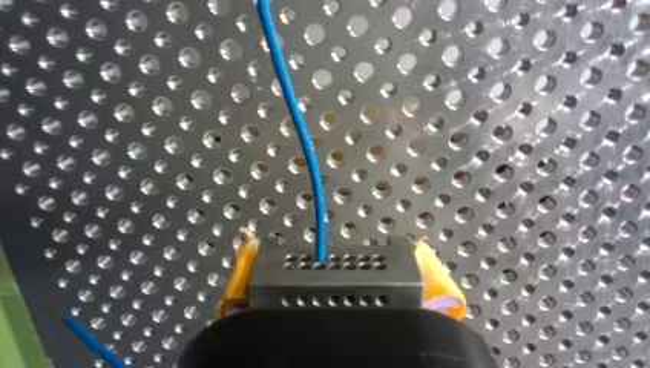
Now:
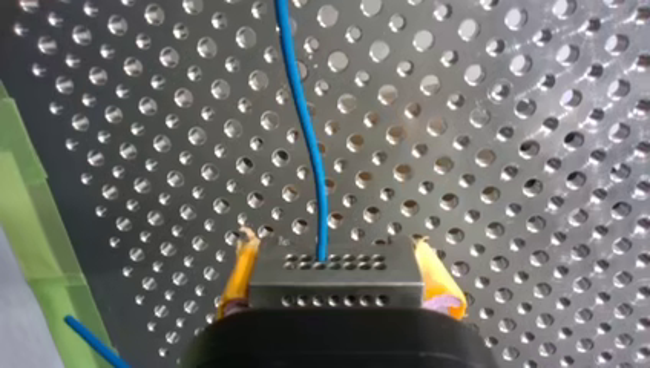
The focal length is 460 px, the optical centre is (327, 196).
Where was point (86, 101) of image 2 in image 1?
[59, 105]
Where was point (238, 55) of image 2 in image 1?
[221, 67]
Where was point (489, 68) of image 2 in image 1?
[470, 93]
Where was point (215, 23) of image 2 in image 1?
[199, 34]
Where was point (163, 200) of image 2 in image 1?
[136, 208]
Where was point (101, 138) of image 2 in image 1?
[74, 143]
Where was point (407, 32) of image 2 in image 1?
[391, 55]
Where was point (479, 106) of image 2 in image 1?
[458, 130]
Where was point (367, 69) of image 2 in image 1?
[350, 88]
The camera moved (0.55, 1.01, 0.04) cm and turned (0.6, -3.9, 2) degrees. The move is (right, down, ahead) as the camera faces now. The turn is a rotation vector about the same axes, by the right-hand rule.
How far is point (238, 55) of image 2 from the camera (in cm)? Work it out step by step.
Same point in image 1: (221, 67)
Lens distortion: small
Without the rotation = (221, 67) rotated by (-0.6, 3.9, -2) degrees = (250, 77)
Disparity in y = 77 − 55 = 22 px
Pixels from centre = 77 − 196 = -119 px
Depth = (focal length × move down − pixels from centre × move ahead) / disparity = (460 × 1.01 − (-119) × 0.04) / 22 = (464.6 − (-4.76)) / 22 = 469.36 / 22 = 21.3 cm
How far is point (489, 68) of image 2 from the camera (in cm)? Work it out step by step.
Same point in image 1: (470, 93)
Lens distortion: small
Without the rotation = (470, 93) rotated by (-0.6, 3.9, -2) degrees = (501, 90)
Disparity in y = 90 − 68 = 22 px
Pixels from centre = 90 − 196 = -106 px
Depth = (focal length × move down − pixels from centre × move ahead) / disparity = (460 × 1.01 − (-106) × 0.04) / 22 = (464.6 − (-4.24)) / 22 = 468.84 / 22 = 21.3 cm
